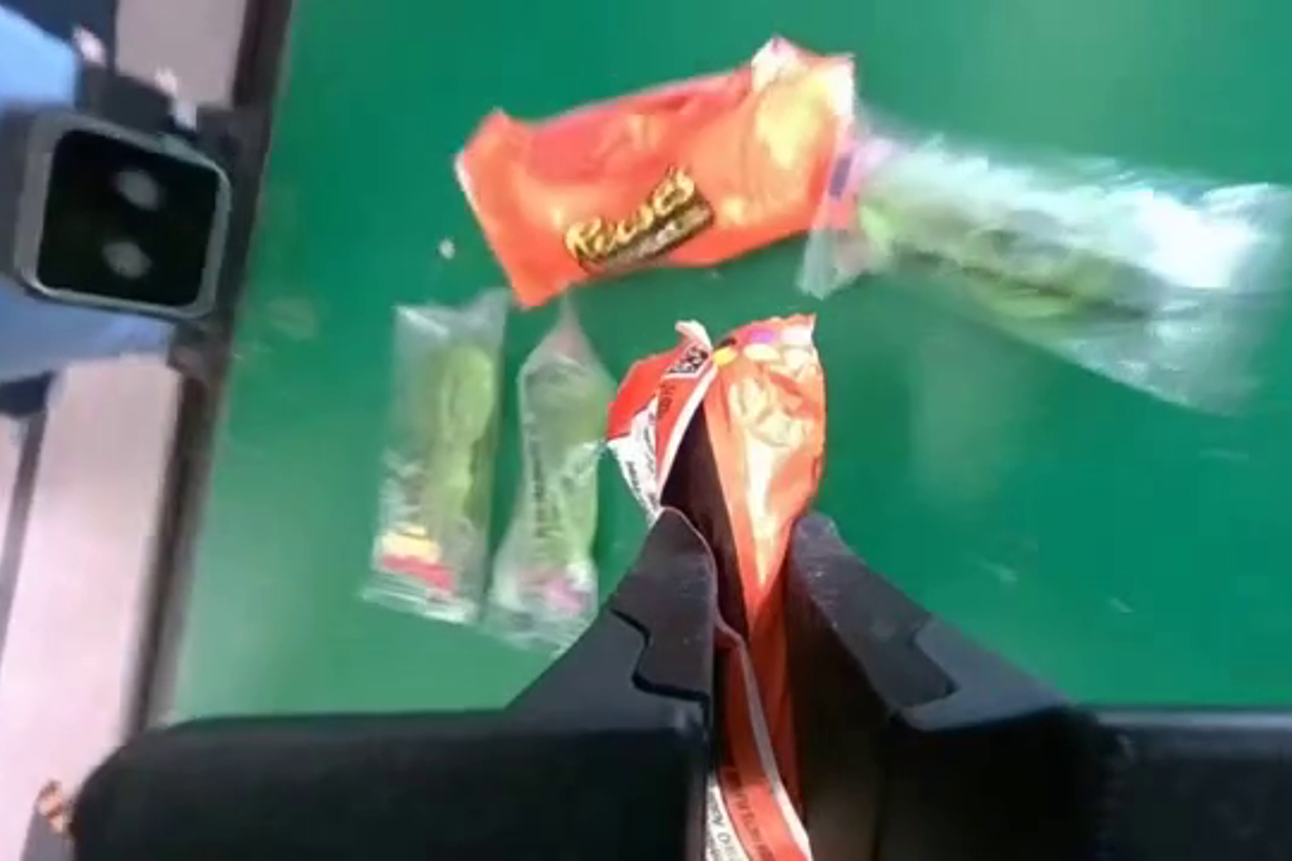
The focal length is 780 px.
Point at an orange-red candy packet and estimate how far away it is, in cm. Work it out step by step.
Position in the image: (671, 178)
Opposite edges: (479, 219), (843, 125)
Apparent size = sqrt((843 - 479)^2 + (219 - 125)^2) = 376 px
Real size ≈ 7.6 cm
Depth = focal length * real size / apparent size = 780 * 7.6 / 376 = 15.8 cm
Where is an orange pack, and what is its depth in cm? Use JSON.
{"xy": [718, 414], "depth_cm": 10.0}
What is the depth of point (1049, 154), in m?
0.137
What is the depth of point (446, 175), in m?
0.191
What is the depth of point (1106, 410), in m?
0.132
